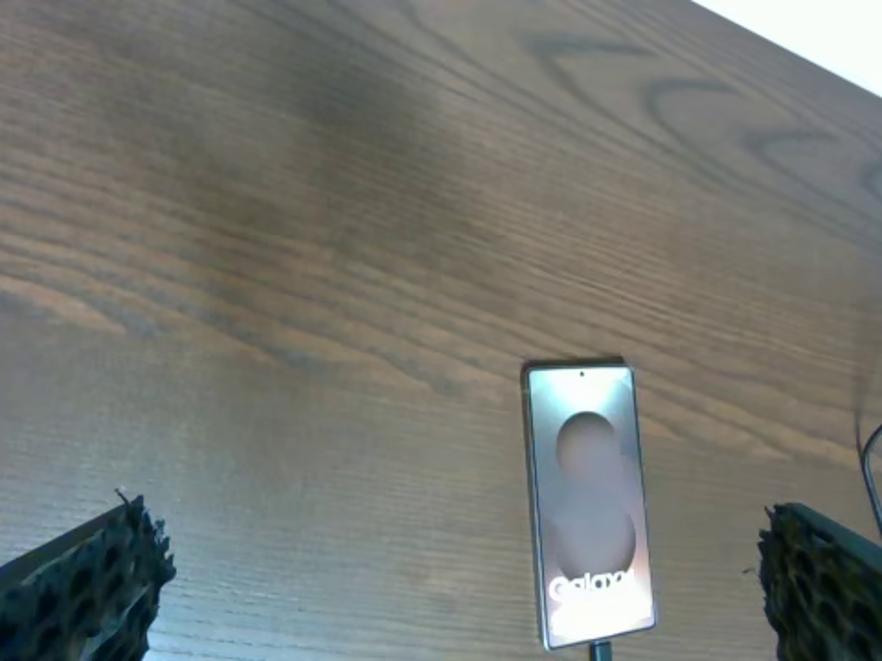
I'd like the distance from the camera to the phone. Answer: Around 0.357m
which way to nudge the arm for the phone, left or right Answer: Right
